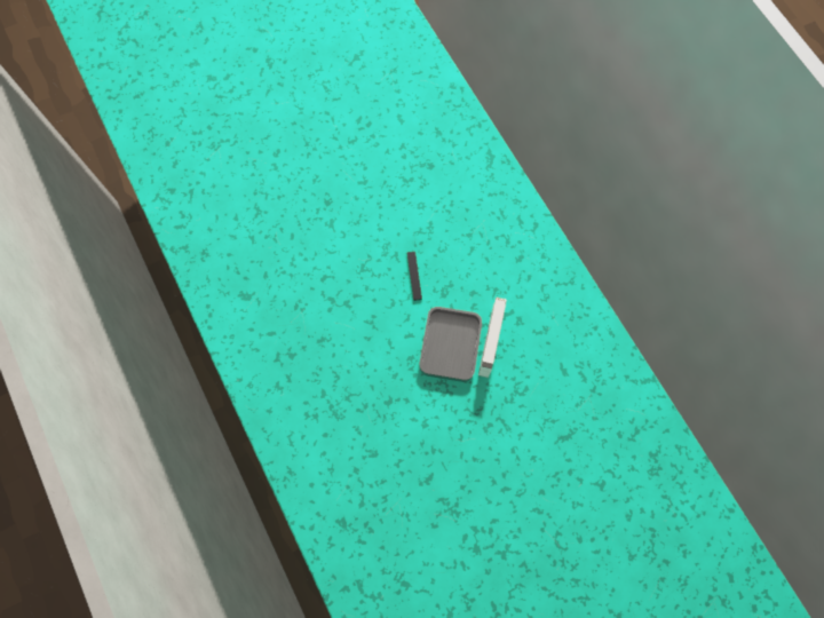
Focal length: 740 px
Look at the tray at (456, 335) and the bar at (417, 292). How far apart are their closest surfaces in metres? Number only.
0.024
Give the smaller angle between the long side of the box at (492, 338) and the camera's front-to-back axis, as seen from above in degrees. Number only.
13
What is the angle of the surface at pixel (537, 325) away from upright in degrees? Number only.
90
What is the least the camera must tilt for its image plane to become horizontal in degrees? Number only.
18
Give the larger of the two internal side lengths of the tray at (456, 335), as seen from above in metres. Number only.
0.098
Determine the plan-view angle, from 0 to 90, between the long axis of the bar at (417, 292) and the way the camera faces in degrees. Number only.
8
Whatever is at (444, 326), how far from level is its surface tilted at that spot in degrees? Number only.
0
